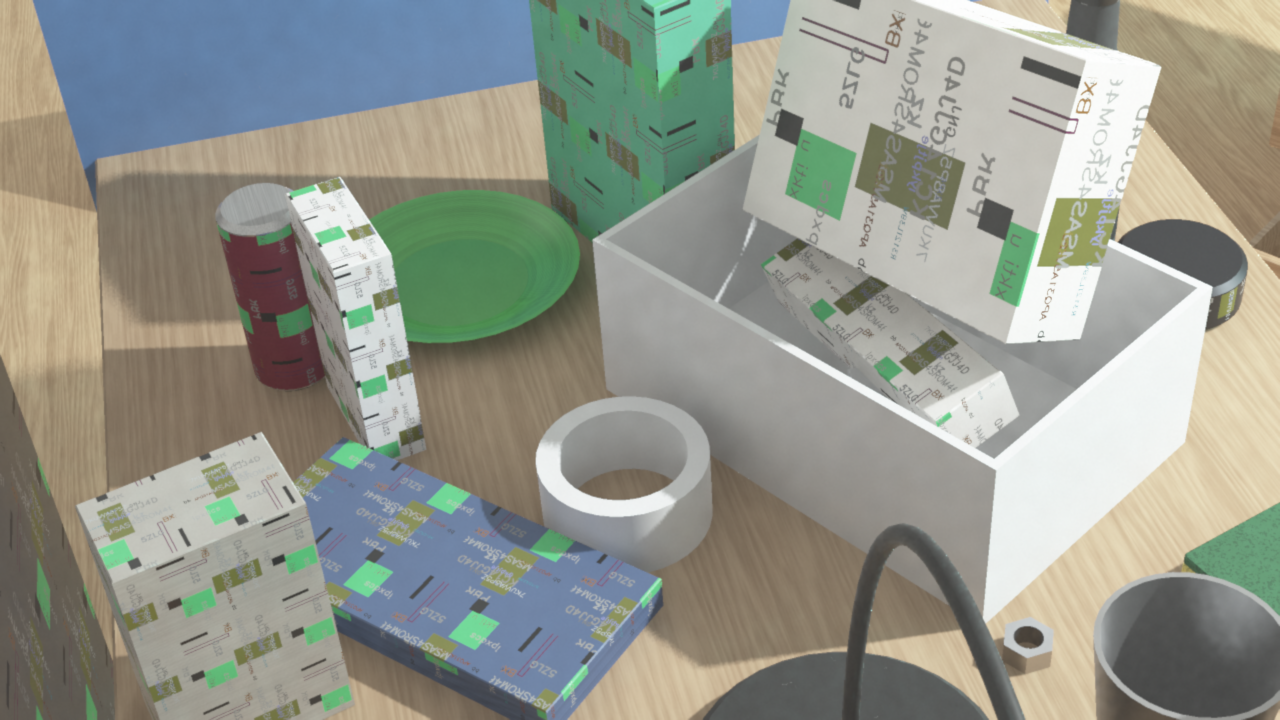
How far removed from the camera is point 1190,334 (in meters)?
1.068

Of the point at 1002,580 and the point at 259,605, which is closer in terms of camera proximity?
the point at 259,605

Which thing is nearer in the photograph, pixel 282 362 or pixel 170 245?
pixel 282 362

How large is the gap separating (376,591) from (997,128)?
42.7 centimetres

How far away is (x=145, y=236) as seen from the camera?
1.364m

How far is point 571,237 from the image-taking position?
1.298 m

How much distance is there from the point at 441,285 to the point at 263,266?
17.0 cm

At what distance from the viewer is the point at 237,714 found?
3.204 ft

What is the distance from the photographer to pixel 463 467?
3.799 feet

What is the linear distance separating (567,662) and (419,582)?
106 millimetres

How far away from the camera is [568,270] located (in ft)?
4.176

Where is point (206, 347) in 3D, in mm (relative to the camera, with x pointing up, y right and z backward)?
(8, -292, -1262)

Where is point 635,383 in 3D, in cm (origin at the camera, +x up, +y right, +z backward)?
(-1.5, -0.3, -117.6)

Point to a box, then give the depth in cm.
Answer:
[220,590], 92.2 cm

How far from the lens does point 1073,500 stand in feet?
3.448

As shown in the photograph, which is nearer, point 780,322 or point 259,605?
point 259,605

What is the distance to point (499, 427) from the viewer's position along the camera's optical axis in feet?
3.884

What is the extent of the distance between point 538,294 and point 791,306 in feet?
0.610
